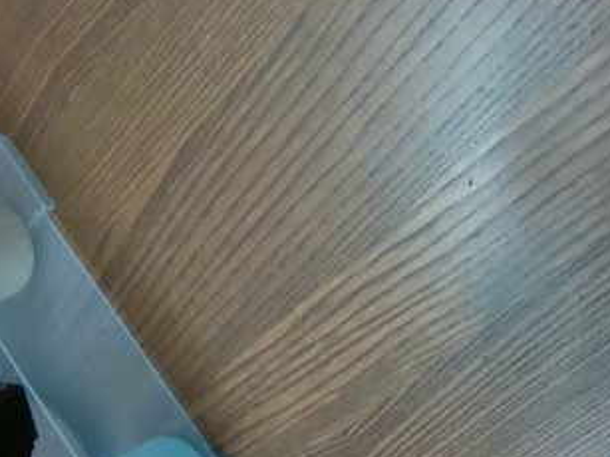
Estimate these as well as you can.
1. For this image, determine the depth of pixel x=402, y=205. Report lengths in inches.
14 in
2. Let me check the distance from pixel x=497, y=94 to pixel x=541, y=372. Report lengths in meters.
0.14 m
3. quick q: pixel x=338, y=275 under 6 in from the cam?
no
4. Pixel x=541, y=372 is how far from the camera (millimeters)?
333 mm
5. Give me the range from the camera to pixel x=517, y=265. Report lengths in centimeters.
33 cm
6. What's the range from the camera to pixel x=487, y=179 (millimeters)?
323 mm
